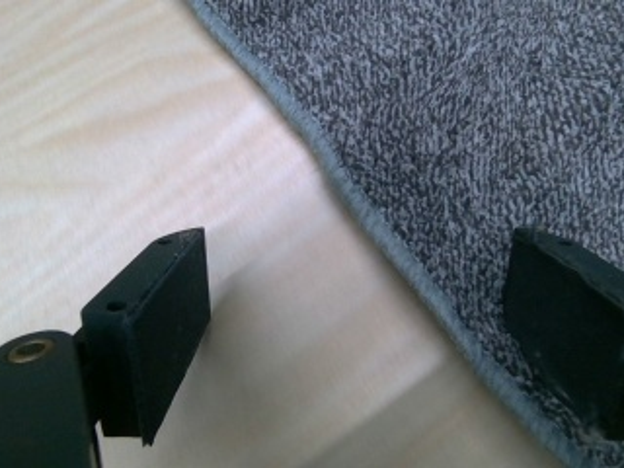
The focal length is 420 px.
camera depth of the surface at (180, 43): 137 mm
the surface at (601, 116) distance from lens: 105 mm
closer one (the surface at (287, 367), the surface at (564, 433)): the surface at (564, 433)
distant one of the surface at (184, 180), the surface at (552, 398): the surface at (184, 180)
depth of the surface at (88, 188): 120 mm
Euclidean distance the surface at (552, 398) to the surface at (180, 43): 142 mm
